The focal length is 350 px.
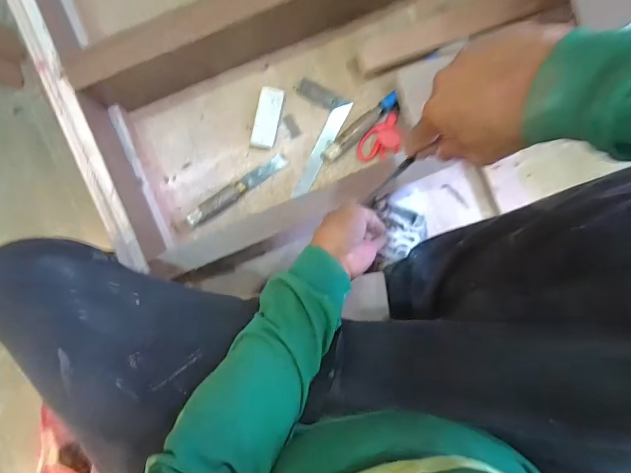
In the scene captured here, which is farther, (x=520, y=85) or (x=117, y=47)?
(x=117, y=47)

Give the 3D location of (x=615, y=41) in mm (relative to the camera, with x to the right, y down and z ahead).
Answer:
(170, -112, 220)

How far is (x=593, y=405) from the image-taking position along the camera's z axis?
0.280 metres

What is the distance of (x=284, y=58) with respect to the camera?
630 mm

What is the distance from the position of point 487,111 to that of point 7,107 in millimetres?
982

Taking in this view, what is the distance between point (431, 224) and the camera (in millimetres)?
679

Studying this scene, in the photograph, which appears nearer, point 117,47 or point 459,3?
point 117,47

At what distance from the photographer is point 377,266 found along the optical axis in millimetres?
574

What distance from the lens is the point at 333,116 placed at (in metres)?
0.637

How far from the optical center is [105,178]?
465mm

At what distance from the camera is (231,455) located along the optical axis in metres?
0.292

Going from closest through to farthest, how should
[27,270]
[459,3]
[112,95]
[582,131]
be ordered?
[582,131]
[27,270]
[112,95]
[459,3]

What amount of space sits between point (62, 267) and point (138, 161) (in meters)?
0.285

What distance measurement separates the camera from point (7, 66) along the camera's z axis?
0.846 metres

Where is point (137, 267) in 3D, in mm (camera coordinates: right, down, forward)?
(-256, 44, 486)

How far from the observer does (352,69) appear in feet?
2.072

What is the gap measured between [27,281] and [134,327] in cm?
11.2

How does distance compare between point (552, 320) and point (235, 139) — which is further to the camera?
point (235, 139)

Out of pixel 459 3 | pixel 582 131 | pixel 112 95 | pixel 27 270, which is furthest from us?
pixel 459 3

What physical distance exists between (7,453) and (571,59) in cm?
123.3

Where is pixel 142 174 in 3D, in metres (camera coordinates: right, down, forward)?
(-0.293, -0.105, 0.572)

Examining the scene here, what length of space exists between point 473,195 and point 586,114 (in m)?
0.460

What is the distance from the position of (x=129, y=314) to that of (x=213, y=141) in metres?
0.370
